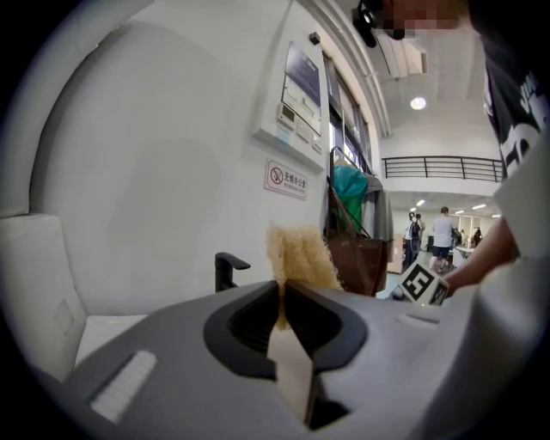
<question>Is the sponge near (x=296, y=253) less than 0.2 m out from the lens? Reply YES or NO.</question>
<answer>YES</answer>
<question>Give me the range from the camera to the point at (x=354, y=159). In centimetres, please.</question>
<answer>It's 219.7 cm away.</answer>
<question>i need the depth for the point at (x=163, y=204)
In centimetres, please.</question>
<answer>About 24.8 cm from the camera.</answer>
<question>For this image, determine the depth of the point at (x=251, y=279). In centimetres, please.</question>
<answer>The depth is 43.4 cm.</answer>
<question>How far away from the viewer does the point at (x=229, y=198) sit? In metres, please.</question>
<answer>It's 0.368 m away.</answer>
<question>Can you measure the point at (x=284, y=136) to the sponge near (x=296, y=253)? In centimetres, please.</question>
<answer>roughly 47.1 cm</answer>
